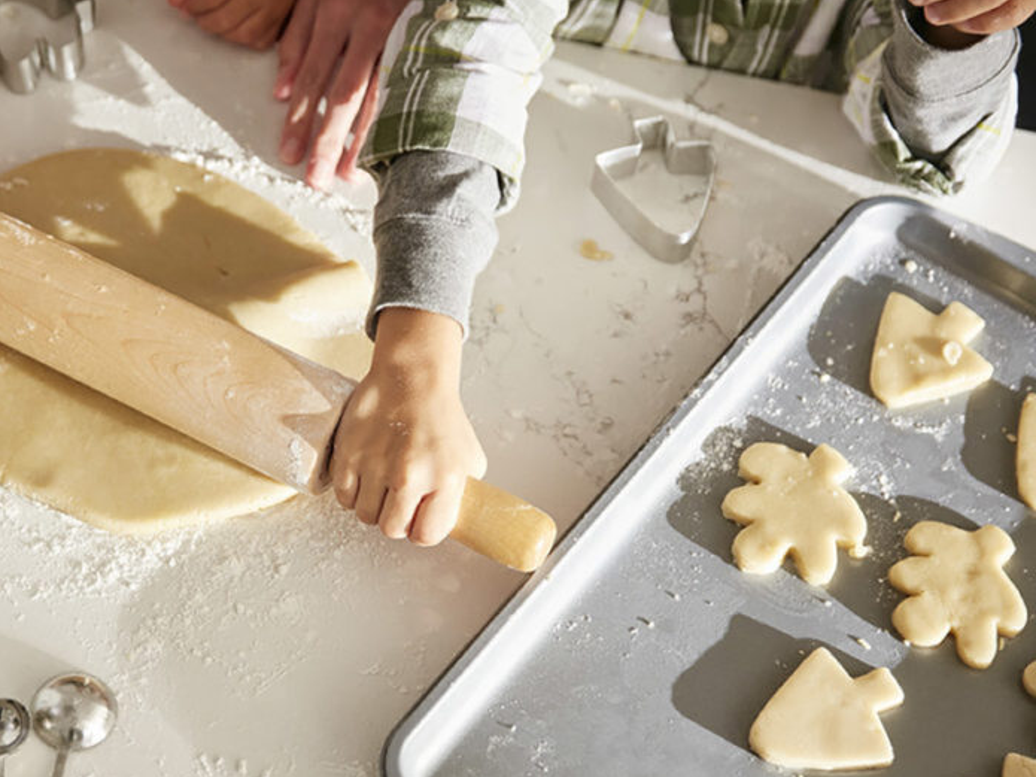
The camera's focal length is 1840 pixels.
Does the tree-shaped cookie located at (828, 718) stretch wider than 30 millimetres? Answer yes or no.
=> yes
Estimate the tree-shaped cookie cutter located at (674, 166)'s real width, not how big it looks in the image.
=> 64 millimetres
Could you figure out which of the tree-shaped cookie cutter located at (674, 166) and the wooden rolling pin located at (111, 331) is farther away?
=> the tree-shaped cookie cutter
